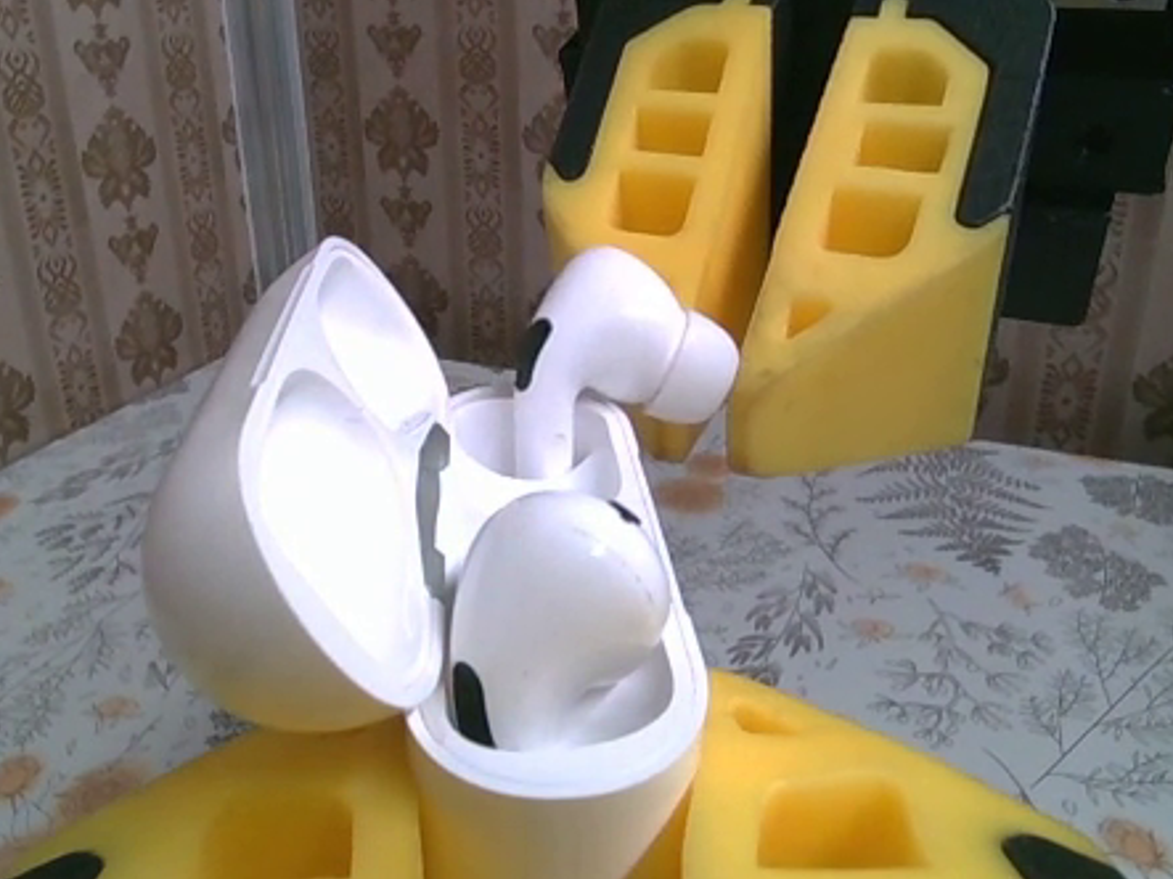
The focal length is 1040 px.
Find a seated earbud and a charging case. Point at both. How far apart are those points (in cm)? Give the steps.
Seated earbud: pixel (560, 607), depth ~ 7.4 cm
Charging case: pixel (329, 488), depth ~ 7.5 cm
Gap in the image plane ~ 1.9 cm
Depth gap = 7.5 - 7.4 = 0.1 cm
Total distance = sqrt(gap in the image plane**2 + depth gap**2) = sqrt(1.9**2 + 0.1**2) = 1.9 cm
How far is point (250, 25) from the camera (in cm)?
81.4
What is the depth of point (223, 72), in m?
0.820
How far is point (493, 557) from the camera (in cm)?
7.6
